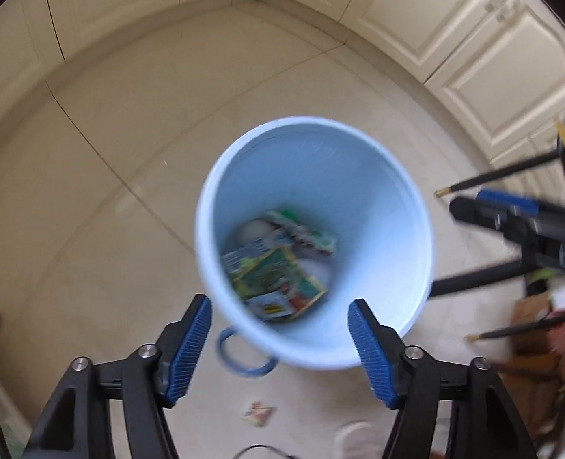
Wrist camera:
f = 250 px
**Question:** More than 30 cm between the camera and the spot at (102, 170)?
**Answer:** yes

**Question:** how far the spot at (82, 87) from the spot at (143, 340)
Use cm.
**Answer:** 66.7 cm

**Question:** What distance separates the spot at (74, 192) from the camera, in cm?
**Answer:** 39.9 cm

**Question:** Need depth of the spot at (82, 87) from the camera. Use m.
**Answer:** 0.466 m

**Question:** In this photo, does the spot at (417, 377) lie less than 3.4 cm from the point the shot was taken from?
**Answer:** no

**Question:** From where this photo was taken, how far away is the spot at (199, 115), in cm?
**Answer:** 52.2 cm

